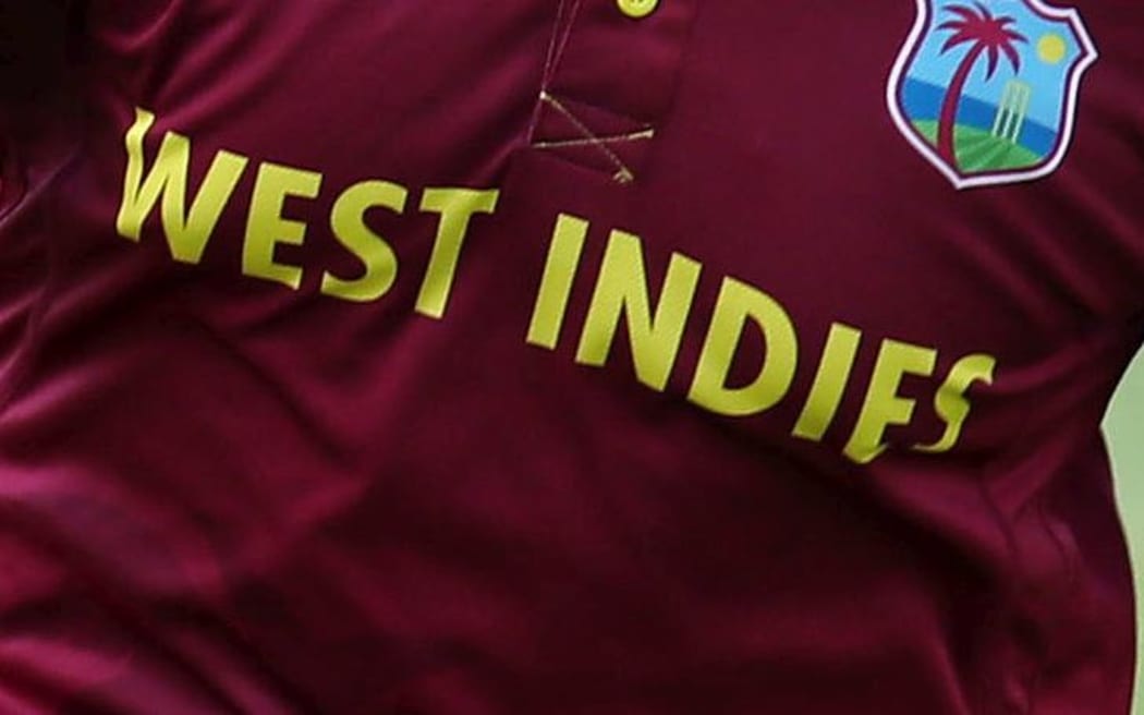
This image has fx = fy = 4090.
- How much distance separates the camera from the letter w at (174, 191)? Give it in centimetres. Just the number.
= 121.2
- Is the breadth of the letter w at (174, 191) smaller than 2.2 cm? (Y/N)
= N
